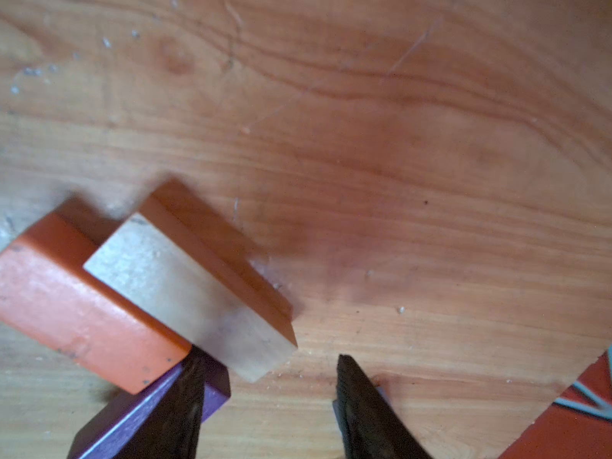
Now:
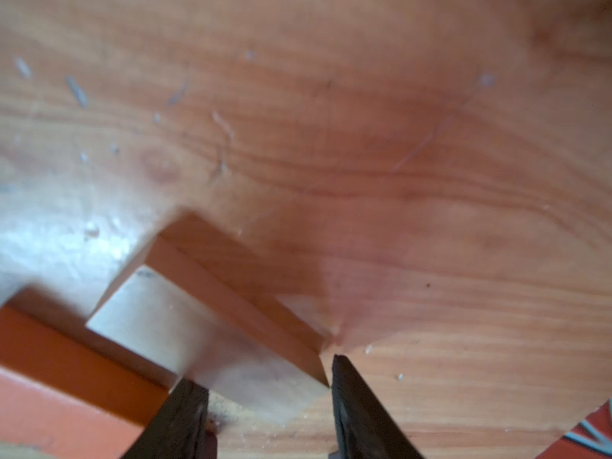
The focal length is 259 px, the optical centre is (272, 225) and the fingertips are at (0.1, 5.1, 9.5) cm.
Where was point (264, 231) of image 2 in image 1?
[271, 132]
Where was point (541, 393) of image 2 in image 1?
[540, 338]
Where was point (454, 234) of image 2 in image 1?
[449, 145]
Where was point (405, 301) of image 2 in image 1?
[404, 220]
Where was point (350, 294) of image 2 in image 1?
[350, 210]
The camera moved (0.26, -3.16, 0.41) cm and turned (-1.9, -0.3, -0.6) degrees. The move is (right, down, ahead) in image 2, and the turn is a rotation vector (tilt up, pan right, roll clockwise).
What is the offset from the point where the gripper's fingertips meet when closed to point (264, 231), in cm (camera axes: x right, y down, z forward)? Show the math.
Match in image 1: (271, 132)
Lens distortion: small
Without the rotation = (271, 132) rotated by (1.9, 0.3, 0.6) degrees = (273, 122)
Parallax in y = 122 − 231 = -109 px
Pixels from centre = 122 − 225 = -103 px
Depth = (focal length × move down − pixels from centre × move ahead) / parallax = (259 × (-3.16) − (-103) × 0.41) / (-109) = (-818.44 − (-42.23)) / (-109) = -776.21 / (-109) = 7.1 cm
Right of the camera = (x − centre x) × depth / focal length = (264 − 272) × 7.1 / 259 = -0.2 cm
Down from the camera = (y − centre y) × depth / focal length = (231 − 225) × 7.1 / 259 = 0.2 cm
Offset = (right, down, depth) − fingertips = (-0.2, 0.2, 7.1) − (0.1, 5.1, 9.5) = (-0.3, -4.9, -2.4) cm
Would closing now pinch that exact spot? no
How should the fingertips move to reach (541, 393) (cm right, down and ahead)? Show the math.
Match in image 1: (540, 338)
Lens distortion: small
Without the rotation = (540, 338) rotated by (1.9, 0.3, 0.6) degrees = (538, 331)
Parallax in y = 331 − 393 = -62 px
Pixels from centre = 331 − 225 = 106 px
Depth = (focal length × move down − pixels from centre × move ahead) / parallax = (259 × (-3.16) − 106 × 0.41) / (-62) = (-818.44 − 43.46) / (-62) = -861.9 / (-62) = 13.9 cm
Right of the camera ≈ 14.5 cm
Down from the camera ≈ 8.5 cm
Offset = (right, down, depth) − fingertips = (14.5, 8.5, 13.9) − (0.1, 5.1, 9.5) = (14.4, 3.4, 4.4) cm
Would closing now pinch that exact spot? no
